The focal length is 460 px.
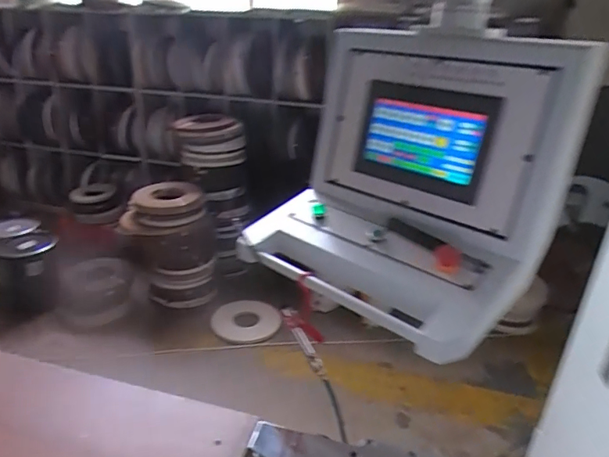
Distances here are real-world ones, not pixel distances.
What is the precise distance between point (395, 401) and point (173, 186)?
66.99 inches

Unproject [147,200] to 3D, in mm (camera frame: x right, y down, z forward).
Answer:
(-917, -162, 2637)

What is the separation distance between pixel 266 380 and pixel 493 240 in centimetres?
184.4

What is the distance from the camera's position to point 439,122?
880 millimetres

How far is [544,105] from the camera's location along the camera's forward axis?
2.506ft

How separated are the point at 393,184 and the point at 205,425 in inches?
23.59

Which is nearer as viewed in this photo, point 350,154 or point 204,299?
point 350,154

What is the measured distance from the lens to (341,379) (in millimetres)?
2475

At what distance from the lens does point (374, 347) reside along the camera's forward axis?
2.51 meters

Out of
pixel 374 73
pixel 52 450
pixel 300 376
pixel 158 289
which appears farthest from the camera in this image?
pixel 158 289

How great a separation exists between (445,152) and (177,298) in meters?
2.18

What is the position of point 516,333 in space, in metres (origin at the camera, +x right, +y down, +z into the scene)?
(1.212, 0.603, 2.670)

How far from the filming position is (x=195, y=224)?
102.82 inches

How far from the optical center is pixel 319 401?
234.8cm

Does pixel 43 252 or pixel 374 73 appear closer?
pixel 374 73

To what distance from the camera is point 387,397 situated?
2.20 meters

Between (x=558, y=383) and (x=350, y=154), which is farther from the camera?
(x=558, y=383)

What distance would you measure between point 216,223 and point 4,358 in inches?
74.91

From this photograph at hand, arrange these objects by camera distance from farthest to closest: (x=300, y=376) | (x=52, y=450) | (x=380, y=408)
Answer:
1. (x=300, y=376)
2. (x=380, y=408)
3. (x=52, y=450)

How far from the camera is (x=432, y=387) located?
7.652ft

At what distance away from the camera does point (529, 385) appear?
2.32 metres

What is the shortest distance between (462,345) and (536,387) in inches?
76.25

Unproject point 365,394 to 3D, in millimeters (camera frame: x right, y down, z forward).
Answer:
(298, 815, 2269)
